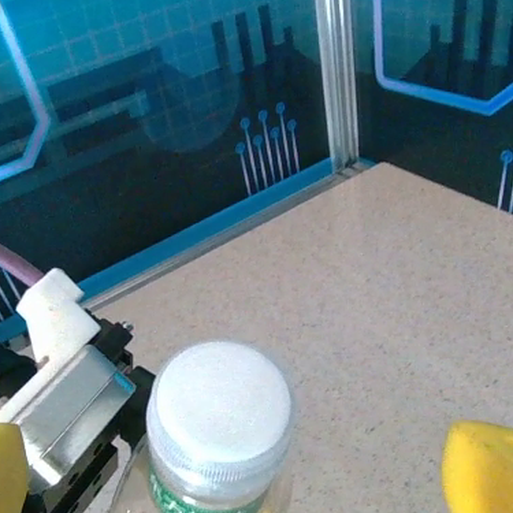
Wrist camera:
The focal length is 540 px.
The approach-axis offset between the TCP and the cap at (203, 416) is 4 centimeters.
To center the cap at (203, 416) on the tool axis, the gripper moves 1 centimeter left and 3 centimeters down.
